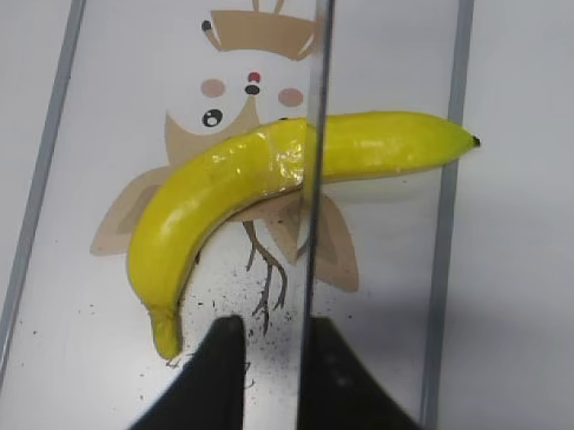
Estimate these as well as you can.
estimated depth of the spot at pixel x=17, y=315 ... 29cm.
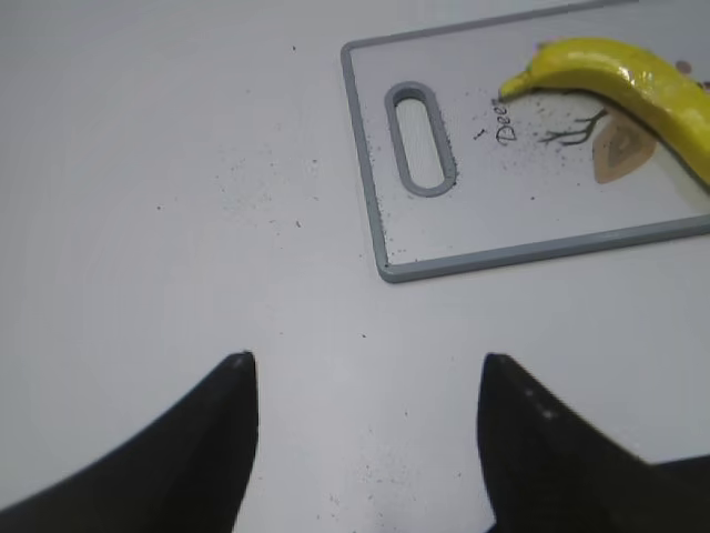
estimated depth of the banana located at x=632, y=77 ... 38cm.
